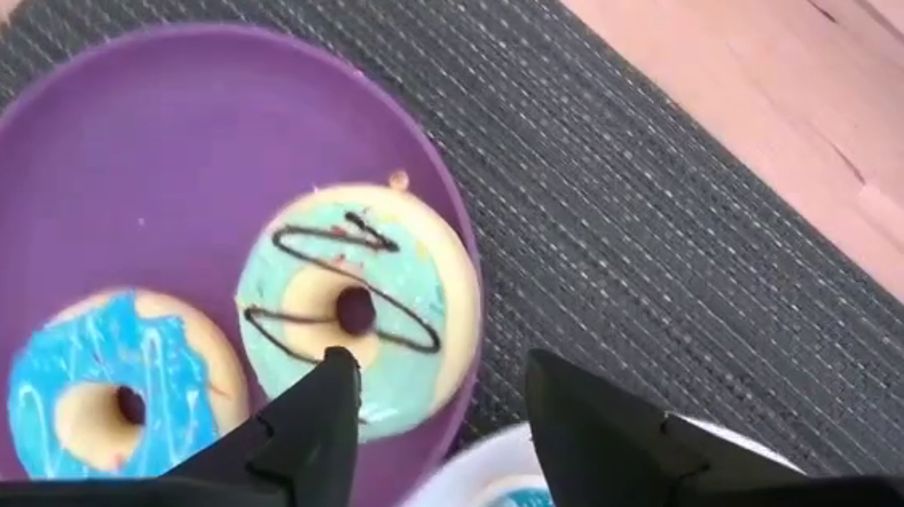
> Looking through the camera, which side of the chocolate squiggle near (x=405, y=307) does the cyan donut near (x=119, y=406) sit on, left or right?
left
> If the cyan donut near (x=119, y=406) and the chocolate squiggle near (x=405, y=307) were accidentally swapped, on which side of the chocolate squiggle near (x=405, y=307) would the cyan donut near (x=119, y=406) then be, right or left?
right
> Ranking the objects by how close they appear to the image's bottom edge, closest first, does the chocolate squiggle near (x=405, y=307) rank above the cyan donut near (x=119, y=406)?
no
